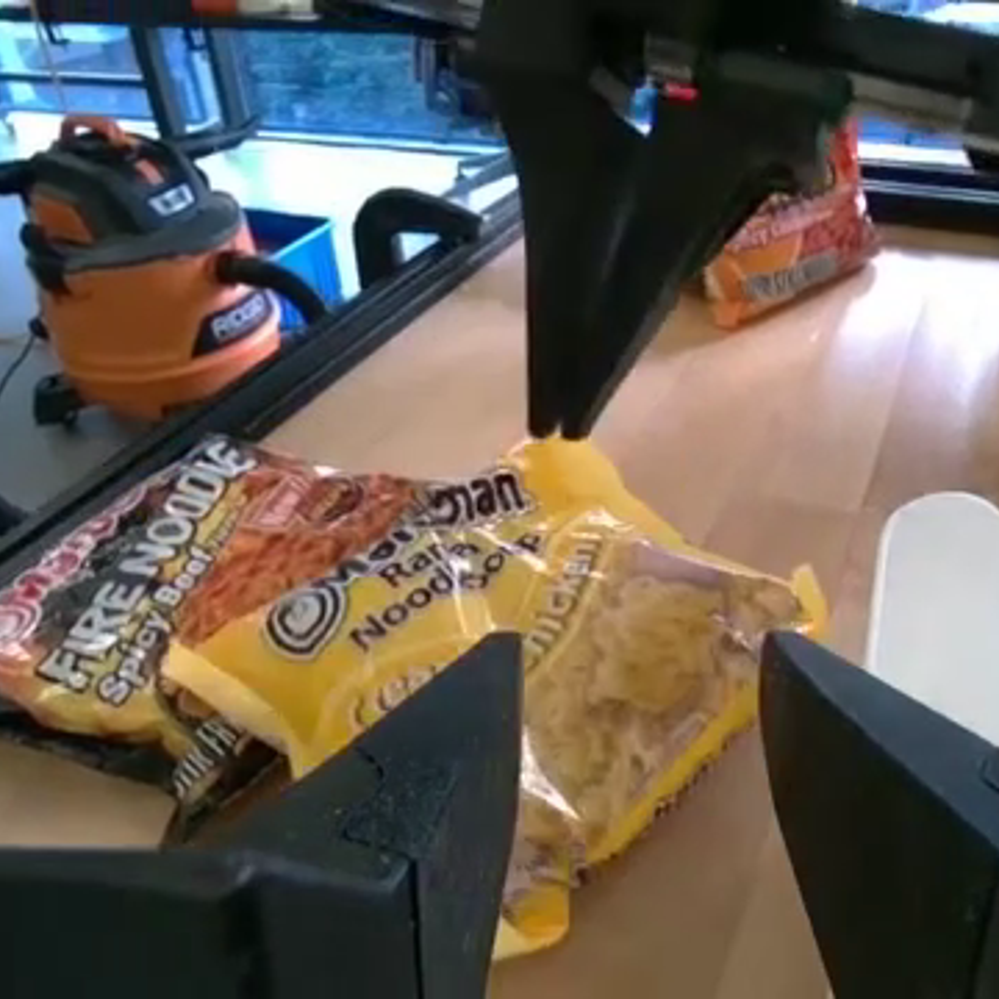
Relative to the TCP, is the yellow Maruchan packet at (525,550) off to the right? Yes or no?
No
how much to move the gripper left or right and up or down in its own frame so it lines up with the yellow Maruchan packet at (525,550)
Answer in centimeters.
1.8 to the left, then 3.8 down
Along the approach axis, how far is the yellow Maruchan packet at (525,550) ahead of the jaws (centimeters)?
12.7
